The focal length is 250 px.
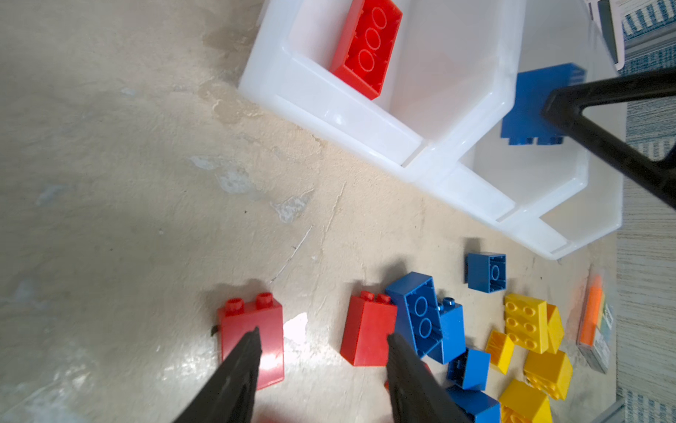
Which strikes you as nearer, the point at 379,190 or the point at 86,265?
the point at 86,265

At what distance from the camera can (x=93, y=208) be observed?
0.342 ft

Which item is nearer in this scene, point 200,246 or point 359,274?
point 200,246

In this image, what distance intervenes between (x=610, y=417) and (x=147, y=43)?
827mm

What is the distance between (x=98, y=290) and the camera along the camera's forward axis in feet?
0.345

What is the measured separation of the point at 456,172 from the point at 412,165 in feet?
0.125

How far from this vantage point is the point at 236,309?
12.7 cm

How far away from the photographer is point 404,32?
207 millimetres

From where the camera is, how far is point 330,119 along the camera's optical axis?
13.0cm

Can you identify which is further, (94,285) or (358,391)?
(358,391)

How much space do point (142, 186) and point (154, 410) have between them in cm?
10.1

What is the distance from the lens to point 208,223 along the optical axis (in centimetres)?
13.0

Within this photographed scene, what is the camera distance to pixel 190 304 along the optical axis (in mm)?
125

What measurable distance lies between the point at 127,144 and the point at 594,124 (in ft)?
0.782

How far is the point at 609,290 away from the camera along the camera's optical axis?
0.471 metres

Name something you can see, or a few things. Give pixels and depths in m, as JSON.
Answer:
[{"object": "small red two-stud brick", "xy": [247, 314], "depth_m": 0.126}]

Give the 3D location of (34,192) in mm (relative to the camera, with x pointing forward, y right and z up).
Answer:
(94, -124, 7)

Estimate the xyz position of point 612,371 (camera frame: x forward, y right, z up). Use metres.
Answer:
(0.516, 0.525, -0.285)
